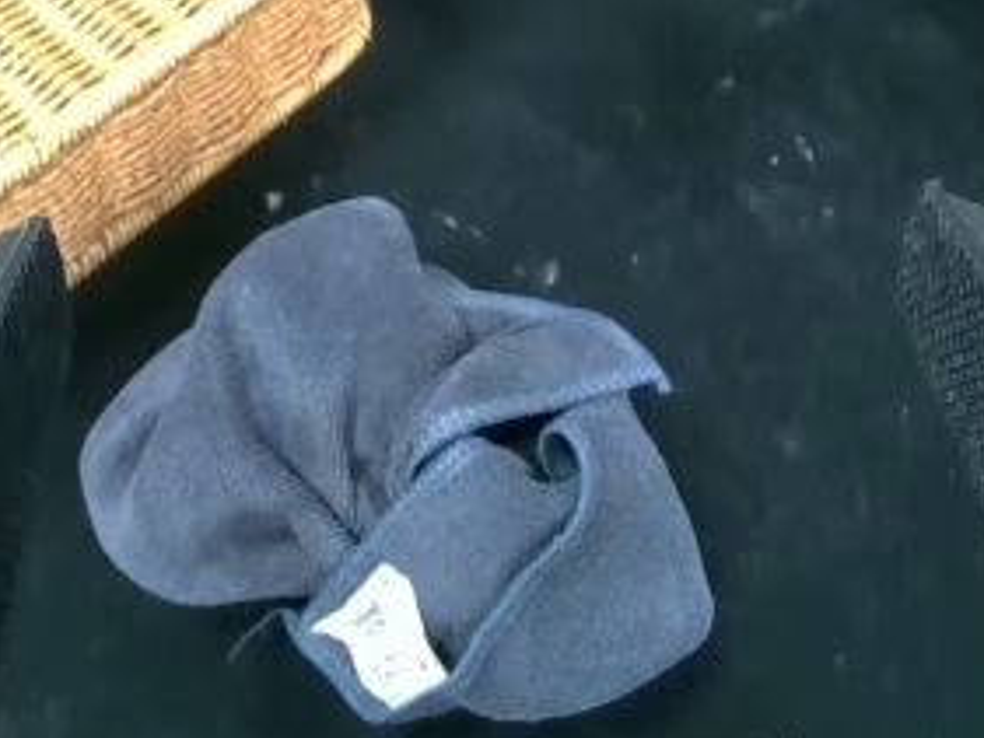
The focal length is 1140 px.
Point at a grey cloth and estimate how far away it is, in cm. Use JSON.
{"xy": [379, 421], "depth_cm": 27.1}
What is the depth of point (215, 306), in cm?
28.1
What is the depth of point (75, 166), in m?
0.32
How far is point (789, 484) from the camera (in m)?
0.32
